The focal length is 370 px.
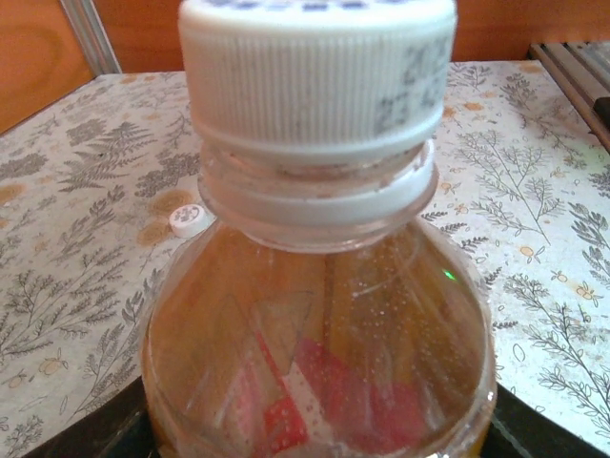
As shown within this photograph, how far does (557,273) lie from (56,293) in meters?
0.346

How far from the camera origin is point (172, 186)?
0.360 m

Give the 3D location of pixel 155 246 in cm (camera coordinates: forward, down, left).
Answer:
(29.7, 1.5, 12.0)

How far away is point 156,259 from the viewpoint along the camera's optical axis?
0.286 meters

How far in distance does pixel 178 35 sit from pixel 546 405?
708 millimetres

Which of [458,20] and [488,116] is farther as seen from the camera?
[458,20]

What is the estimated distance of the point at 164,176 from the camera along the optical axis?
0.377 metres

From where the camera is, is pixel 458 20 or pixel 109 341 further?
pixel 458 20

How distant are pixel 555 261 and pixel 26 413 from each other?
1.093 ft

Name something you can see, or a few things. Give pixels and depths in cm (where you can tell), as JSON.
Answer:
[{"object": "white cap", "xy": [319, 67]}, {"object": "loose cap", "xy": [188, 220], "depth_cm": 29.8}]

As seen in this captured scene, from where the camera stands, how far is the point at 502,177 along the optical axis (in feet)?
1.046

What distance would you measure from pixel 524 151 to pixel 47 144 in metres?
0.544

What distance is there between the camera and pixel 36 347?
235 millimetres

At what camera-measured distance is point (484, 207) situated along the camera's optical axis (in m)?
0.293

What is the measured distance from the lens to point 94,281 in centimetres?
27.4

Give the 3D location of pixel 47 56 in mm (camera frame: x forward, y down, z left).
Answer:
(607, -283, 426)

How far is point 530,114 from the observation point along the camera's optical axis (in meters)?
0.397

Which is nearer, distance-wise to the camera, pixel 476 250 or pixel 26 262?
pixel 476 250
